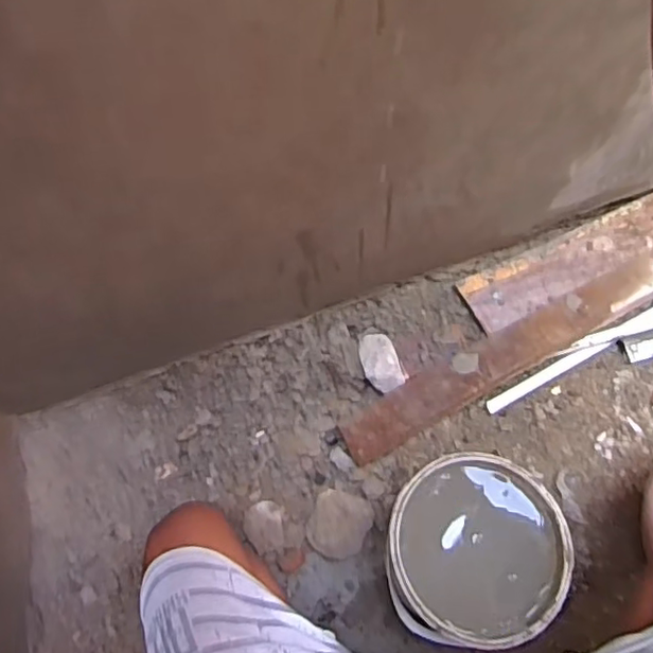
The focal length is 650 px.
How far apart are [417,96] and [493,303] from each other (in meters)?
0.454

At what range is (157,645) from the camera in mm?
619

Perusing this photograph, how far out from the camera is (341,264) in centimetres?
78.4

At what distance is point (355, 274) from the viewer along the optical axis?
2.699 feet

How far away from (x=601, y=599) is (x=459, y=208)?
1.630 ft

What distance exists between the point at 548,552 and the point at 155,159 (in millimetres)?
545

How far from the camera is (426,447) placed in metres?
0.883

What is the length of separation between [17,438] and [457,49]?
72.5 cm

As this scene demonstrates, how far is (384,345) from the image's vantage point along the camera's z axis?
0.870 m

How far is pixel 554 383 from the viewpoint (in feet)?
2.913

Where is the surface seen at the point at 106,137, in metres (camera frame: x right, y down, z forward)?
(-0.150, -0.129, 0.430)

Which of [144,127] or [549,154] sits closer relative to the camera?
[144,127]

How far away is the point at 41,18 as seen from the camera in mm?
330

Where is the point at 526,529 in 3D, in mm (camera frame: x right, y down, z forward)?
(208, 211, 689)

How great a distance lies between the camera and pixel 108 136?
16.92 inches

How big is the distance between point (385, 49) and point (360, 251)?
1.090 ft

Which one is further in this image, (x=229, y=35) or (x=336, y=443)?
(x=336, y=443)

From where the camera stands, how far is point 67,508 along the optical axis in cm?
86.5

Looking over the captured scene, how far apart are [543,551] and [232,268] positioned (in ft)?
1.439

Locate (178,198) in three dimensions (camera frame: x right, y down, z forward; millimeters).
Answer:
(-123, -106, 529)

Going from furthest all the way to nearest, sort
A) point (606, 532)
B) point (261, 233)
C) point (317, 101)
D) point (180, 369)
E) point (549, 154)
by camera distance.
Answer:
point (180, 369) → point (606, 532) → point (549, 154) → point (261, 233) → point (317, 101)

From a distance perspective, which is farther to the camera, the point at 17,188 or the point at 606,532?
the point at 606,532

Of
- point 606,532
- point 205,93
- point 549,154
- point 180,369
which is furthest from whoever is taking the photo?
point 180,369
